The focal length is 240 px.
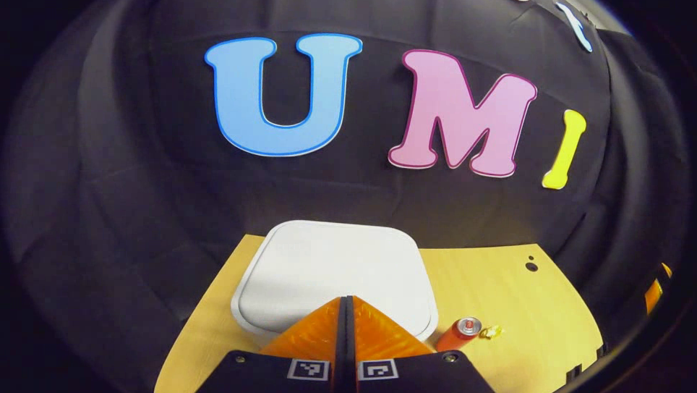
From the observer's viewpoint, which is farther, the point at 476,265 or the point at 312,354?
the point at 476,265

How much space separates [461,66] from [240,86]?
471 mm

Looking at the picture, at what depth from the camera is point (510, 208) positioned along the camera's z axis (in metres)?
0.59

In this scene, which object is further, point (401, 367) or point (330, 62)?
point (330, 62)

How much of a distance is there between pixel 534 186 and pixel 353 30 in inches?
26.86

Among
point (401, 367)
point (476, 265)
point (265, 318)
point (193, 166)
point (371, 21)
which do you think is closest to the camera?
point (401, 367)

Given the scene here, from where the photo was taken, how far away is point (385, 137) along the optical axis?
480 millimetres

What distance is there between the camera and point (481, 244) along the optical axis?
692 mm

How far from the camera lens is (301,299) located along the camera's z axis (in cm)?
18.7

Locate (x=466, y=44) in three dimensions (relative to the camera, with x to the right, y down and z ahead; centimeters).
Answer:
(25.7, -37.0, 34.7)

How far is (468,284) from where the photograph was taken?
56.3 cm

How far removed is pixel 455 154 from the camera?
49.6 centimetres

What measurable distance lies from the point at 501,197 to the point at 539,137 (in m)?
0.23

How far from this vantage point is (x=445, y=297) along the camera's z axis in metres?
0.52

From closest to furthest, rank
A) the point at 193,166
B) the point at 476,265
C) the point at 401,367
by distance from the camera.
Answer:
1. the point at 401,367
2. the point at 193,166
3. the point at 476,265

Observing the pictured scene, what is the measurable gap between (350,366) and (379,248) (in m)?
0.22

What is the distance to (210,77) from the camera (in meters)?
0.38

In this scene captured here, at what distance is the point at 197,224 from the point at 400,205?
0.62 meters

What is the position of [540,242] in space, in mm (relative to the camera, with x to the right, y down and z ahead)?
(794, 215, 696)

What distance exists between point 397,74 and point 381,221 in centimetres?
41.7

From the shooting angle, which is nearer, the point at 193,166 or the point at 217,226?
the point at 193,166

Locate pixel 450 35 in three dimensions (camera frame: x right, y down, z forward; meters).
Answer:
(0.217, -0.385, 0.340)

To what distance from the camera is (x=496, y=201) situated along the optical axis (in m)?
0.58
